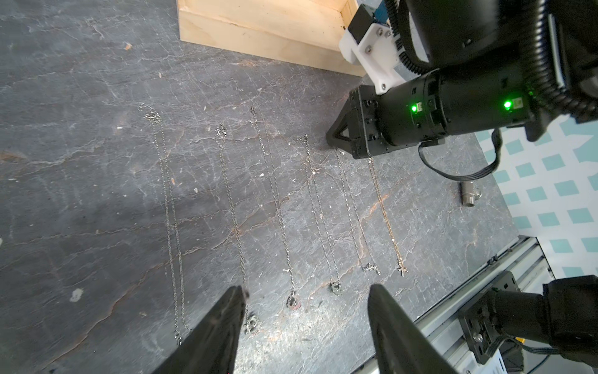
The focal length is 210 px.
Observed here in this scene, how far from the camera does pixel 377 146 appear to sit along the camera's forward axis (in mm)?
215

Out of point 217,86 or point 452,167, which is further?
point 452,167

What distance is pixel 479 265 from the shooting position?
0.387 m

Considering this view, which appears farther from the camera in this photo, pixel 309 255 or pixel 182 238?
pixel 309 255

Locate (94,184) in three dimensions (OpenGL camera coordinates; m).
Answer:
(-0.174, -0.002, -0.174)

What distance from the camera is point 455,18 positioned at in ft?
0.386

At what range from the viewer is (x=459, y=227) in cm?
39.2

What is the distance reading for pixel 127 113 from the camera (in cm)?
20.1

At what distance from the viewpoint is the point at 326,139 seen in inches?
11.78

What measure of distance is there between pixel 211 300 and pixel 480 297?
0.415 meters

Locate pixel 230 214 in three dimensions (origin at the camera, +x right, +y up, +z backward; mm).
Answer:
(-74, -32, -216)

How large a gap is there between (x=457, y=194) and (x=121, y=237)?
1.741 ft

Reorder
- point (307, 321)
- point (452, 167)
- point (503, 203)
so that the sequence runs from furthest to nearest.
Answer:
point (503, 203), point (452, 167), point (307, 321)

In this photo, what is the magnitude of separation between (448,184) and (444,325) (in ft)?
0.785

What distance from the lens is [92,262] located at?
0.527 ft

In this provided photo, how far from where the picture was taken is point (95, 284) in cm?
15.8

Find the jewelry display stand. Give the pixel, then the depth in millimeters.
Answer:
(258,32), 262 millimeters

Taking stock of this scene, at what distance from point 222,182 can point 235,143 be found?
4.7 cm
